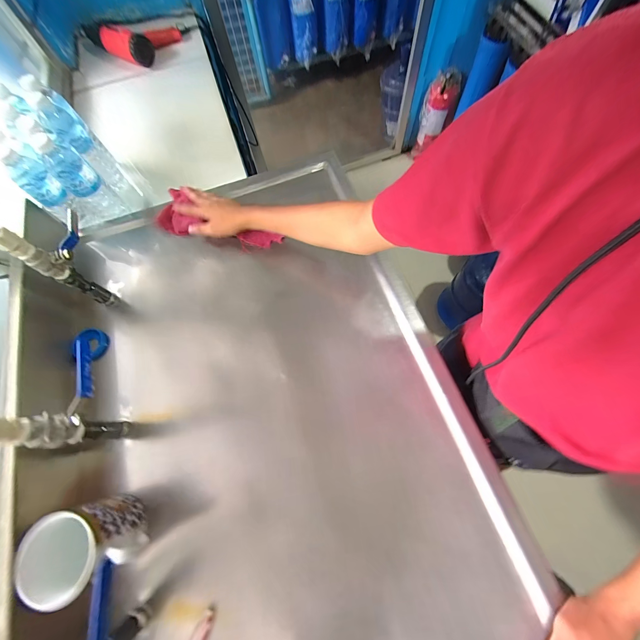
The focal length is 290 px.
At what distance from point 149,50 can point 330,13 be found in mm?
1465

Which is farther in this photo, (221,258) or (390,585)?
(221,258)

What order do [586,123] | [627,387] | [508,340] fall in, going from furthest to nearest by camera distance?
[508,340], [627,387], [586,123]

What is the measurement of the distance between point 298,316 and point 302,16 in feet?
6.72

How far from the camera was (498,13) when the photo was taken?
107.1 centimetres

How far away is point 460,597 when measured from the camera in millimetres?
365

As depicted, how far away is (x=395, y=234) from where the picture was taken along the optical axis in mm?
336

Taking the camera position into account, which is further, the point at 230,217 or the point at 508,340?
the point at 230,217

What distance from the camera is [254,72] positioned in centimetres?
191.2

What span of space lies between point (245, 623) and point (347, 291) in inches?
19.61

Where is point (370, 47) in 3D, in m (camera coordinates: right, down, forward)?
(0.337, -1.832, 1.930)

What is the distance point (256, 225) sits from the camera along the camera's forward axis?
0.52 meters

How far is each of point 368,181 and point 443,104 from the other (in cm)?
50.1

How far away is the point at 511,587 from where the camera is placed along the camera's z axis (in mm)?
363

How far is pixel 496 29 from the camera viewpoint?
106.8 centimetres

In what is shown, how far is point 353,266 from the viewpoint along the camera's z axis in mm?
561

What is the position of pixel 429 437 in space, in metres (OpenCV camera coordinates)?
(0.167, 0.180, 0.440)

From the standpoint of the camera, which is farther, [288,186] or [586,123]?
[288,186]

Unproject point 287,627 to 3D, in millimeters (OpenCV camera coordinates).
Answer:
(-42, 391, 364)

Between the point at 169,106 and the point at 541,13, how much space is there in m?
1.29

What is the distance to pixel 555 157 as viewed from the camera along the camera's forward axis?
17.1 centimetres

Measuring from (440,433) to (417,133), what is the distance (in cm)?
172.2

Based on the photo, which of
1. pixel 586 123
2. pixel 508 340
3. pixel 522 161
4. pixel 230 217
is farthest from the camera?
pixel 230 217
